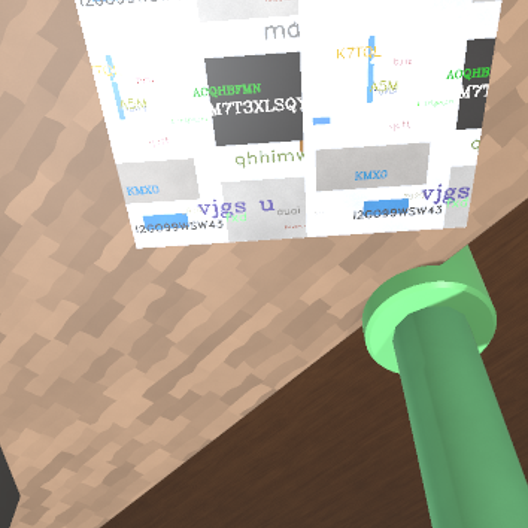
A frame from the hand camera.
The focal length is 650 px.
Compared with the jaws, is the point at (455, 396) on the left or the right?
right

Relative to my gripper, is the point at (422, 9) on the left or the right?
right

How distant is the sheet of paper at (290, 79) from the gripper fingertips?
~28.0 cm

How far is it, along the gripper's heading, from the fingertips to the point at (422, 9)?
~27.7 cm

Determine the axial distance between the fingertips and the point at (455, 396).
~18.5 cm

